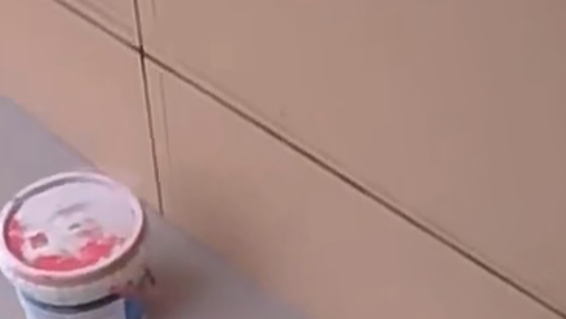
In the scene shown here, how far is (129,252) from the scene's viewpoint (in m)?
1.71

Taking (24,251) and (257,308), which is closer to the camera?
(24,251)

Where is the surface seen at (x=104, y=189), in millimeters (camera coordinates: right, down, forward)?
(-312, 52, 1734)

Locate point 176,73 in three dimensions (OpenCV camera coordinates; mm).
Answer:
(-194, -156, 1793)

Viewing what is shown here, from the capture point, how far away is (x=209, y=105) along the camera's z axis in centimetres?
179.4

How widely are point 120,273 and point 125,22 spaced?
0.46 m

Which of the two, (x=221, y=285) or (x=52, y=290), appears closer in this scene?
(x=52, y=290)

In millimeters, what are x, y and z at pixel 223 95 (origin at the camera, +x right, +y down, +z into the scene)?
(-109, -116, 1785)

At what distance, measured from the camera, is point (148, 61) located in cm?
178.6

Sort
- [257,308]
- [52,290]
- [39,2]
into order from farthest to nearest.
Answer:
[39,2] → [257,308] → [52,290]

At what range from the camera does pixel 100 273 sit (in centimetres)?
165.7

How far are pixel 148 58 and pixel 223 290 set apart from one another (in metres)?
0.45

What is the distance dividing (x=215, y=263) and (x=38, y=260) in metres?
0.36

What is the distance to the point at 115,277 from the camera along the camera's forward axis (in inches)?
66.82

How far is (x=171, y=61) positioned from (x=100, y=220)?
12.16 inches

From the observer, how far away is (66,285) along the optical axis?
1655 millimetres

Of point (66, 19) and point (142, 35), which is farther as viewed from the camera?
point (66, 19)

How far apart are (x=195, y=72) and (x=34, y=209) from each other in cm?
37.4

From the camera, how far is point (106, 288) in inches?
65.02

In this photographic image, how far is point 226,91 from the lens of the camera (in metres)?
1.82

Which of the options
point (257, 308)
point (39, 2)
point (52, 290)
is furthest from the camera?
point (39, 2)

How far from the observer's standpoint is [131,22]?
1814 mm

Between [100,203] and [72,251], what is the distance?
98mm
